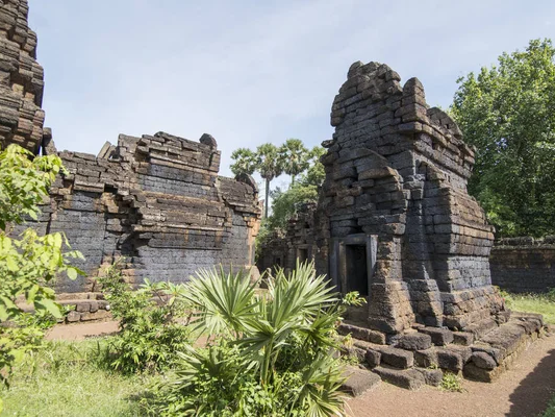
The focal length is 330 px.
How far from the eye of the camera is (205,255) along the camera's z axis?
11.9 metres

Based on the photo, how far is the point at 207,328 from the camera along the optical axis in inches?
139

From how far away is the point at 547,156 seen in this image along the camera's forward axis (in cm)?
1906

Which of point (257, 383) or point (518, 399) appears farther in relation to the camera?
point (518, 399)

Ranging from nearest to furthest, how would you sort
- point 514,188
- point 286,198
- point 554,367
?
point 554,367
point 514,188
point 286,198

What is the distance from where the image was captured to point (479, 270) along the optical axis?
26.0 ft

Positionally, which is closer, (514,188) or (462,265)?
(462,265)

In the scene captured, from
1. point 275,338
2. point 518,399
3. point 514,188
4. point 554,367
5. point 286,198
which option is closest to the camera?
point 275,338

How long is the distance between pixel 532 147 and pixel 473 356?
1937 cm

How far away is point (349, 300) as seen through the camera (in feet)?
16.6

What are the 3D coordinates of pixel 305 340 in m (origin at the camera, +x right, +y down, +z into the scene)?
(0.33, 1.54, 3.85)

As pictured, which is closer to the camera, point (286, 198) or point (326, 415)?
point (326, 415)

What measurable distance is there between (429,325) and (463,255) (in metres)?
1.93

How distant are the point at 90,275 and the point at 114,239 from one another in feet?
4.14

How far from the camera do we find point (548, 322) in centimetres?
1006

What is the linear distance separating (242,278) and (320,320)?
1.14 meters

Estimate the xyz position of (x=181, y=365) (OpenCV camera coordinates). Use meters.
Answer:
(-1.18, 1.93, 4.10)

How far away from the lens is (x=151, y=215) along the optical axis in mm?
10634

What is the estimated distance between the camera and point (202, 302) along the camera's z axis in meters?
3.96

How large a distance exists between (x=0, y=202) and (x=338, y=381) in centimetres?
371

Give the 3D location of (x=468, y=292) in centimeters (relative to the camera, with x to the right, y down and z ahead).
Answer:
(414, 182, 700)

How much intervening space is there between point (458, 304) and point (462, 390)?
185 cm

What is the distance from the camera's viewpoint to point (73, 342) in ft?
22.1
